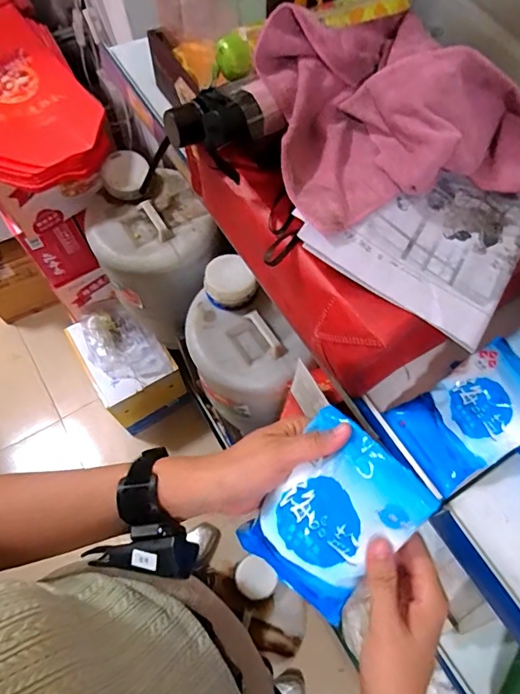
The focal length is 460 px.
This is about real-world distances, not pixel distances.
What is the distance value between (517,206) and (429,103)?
0.14 m

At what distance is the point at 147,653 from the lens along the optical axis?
1.074ft

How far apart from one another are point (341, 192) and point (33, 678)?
1.385 feet

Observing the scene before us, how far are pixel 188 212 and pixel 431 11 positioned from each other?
56.7cm

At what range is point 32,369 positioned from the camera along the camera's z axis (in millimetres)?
1748

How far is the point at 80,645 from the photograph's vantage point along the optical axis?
264 millimetres

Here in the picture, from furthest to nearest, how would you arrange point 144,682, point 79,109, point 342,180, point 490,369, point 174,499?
point 79,109
point 490,369
point 342,180
point 174,499
point 144,682

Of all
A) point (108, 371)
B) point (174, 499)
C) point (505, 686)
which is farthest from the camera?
point (108, 371)

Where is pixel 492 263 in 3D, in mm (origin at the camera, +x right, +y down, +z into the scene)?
(228, -81, 441)

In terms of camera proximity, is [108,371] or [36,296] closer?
[108,371]

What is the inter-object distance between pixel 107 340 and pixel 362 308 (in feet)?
3.48

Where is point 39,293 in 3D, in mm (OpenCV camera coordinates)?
(-758, -178, 1663)

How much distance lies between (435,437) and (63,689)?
40.5cm

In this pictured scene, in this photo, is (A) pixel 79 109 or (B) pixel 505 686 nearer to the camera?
(B) pixel 505 686

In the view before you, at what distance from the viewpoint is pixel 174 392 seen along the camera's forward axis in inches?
57.82

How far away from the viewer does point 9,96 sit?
982 millimetres

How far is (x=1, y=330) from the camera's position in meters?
1.76

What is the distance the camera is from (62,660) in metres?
0.24

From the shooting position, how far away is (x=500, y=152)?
1.536 ft

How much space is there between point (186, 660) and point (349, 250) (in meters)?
0.37

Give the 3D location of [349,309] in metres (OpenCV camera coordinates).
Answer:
(0.086, -0.035, 0.436)

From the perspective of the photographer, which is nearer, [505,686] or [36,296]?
[505,686]

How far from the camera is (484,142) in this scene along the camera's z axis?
47.6 cm
